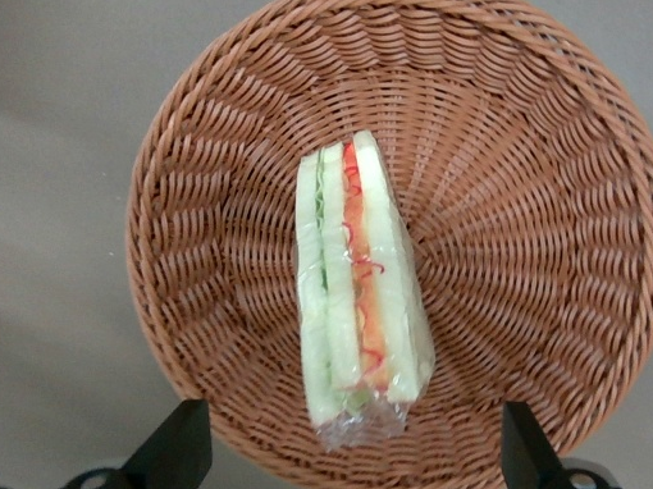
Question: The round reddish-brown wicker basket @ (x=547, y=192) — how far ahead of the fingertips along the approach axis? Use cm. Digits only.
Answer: 14.0

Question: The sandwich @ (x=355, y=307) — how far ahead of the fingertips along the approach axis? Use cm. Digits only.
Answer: 5.8

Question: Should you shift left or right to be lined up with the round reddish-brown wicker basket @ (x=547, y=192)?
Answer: right

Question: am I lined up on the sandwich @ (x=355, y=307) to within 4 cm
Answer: Yes.

